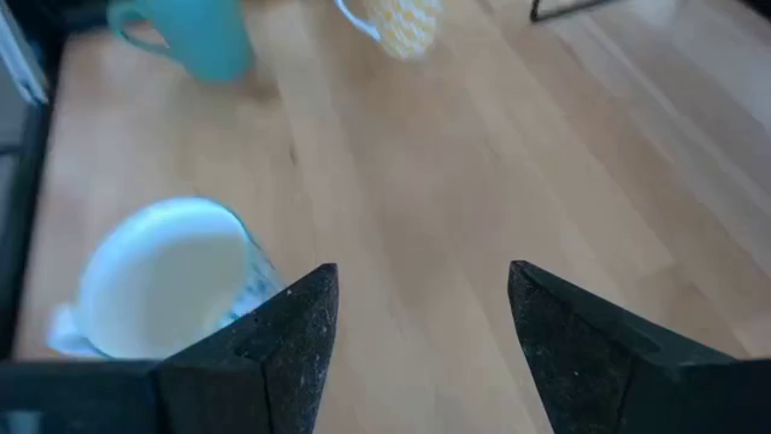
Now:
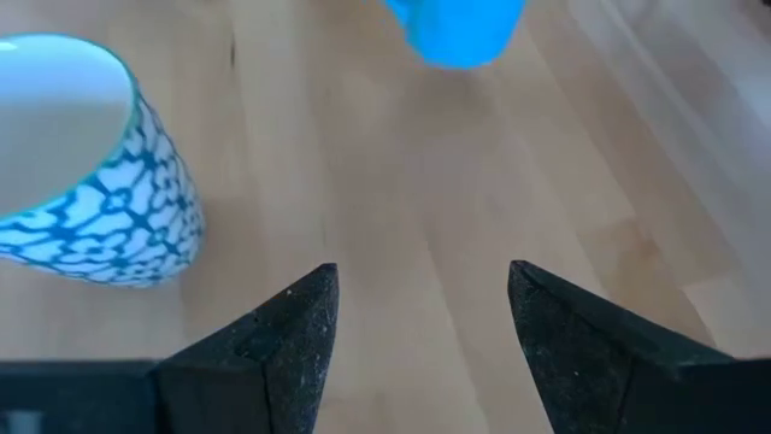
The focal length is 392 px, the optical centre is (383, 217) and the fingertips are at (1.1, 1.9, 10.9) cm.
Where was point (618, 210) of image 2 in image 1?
[656, 257]
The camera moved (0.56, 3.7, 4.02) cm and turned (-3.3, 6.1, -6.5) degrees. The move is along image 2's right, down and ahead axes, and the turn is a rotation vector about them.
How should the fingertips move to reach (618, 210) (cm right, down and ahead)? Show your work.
In image 1: (656, 257)
Lens distortion: small
Without the rotation = (656, 257) rotated by (3.3, -6.1, 6.5) degrees = (592, 259)
Shift in y = 259 - 210 = 49 px
Pixels from centre = 259 - 217 = 42 px
Depth = (focal length · move down - pixels from centre · move ahead) / shift = (392 · 3.7 - 42 · 4.02) / 49 = (1450.4 - 168.84) / 49 = 1281.56 / 49 = 26.2 cm
Right of the camera ≈ 15.9 cm
Down from the camera ≈ -0.5 cm
Offset = (right, down, depth) - fingertips = (15.9, -0.5, 26.2) - (1.1, 1.9, 10.9) = (14.8, -2.4, 15.3) cm
Between the fingers? no
